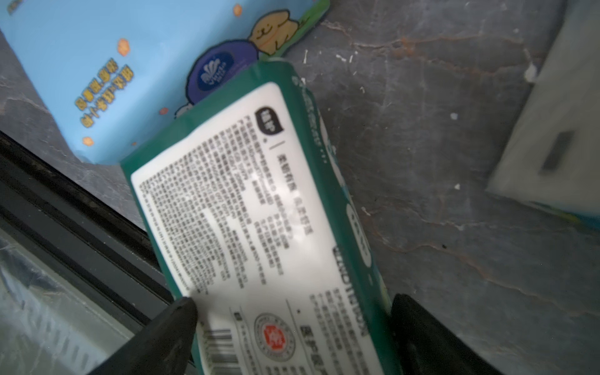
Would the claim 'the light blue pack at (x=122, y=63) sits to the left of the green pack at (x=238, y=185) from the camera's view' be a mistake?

no

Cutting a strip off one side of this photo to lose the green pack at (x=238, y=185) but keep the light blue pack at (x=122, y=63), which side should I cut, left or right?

right

